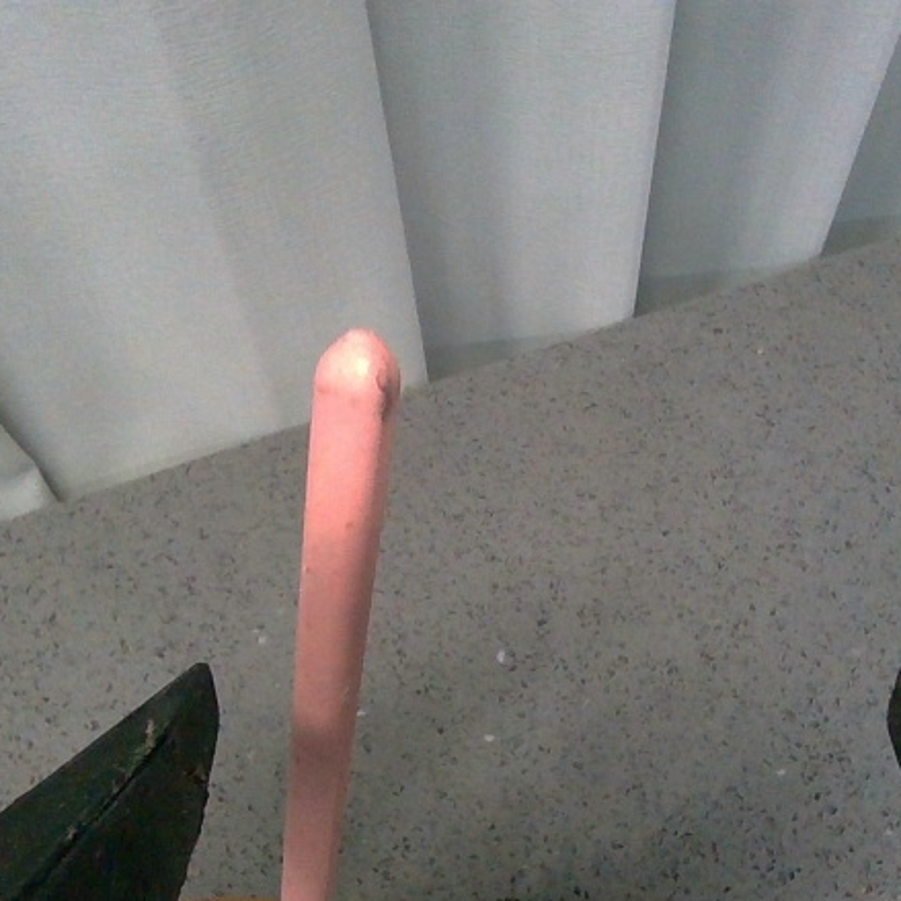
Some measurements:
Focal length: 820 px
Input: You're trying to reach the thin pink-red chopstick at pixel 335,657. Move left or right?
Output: The thin pink-red chopstick at pixel 335,657? left.
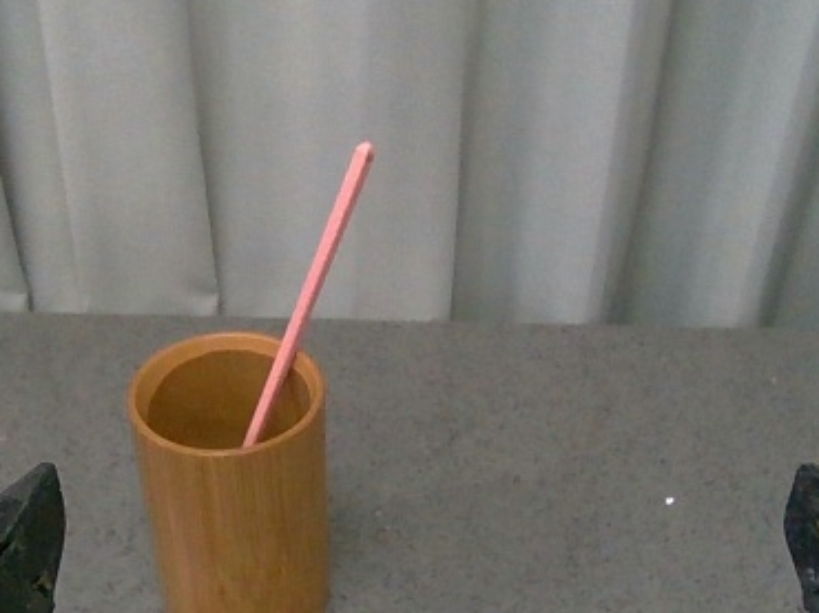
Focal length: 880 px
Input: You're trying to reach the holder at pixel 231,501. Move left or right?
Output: The holder at pixel 231,501? left.
